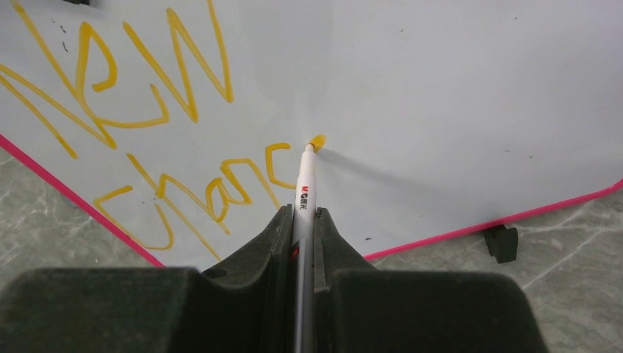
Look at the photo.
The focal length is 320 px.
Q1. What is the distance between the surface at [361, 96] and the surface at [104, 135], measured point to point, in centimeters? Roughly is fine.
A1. Looks like 14 cm.

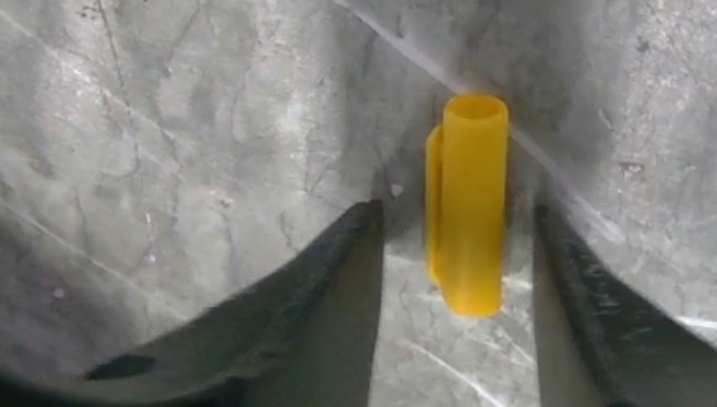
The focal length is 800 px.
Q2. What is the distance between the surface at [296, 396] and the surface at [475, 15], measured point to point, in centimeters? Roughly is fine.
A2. Looks like 7 cm.

